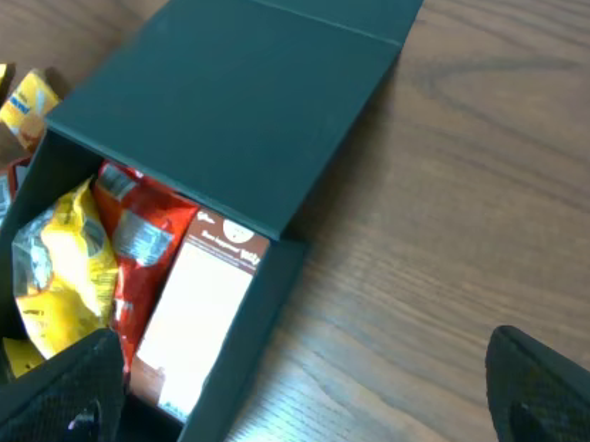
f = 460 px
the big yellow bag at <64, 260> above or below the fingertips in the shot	above
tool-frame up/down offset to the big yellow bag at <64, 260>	down 4 in
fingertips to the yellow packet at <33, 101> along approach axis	13 in
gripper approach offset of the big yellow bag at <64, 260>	8 in
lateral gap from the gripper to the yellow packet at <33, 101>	left 9 in
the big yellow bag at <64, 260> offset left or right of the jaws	left 6 in
